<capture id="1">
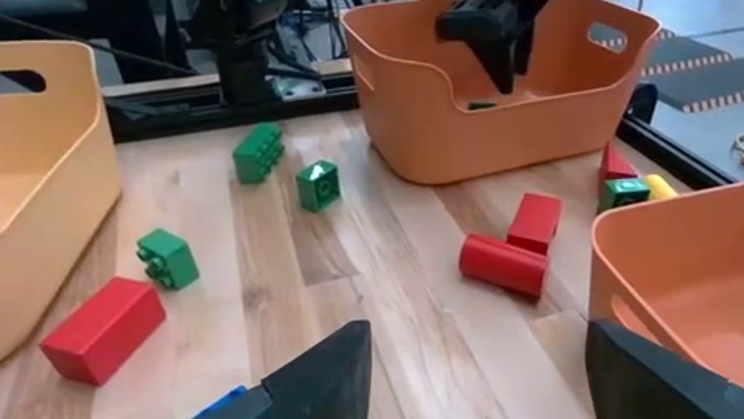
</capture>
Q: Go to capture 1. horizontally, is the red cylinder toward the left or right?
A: right
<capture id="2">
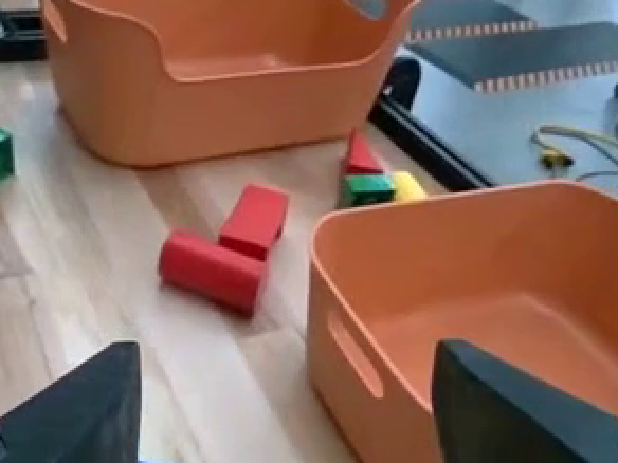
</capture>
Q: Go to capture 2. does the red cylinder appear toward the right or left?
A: left
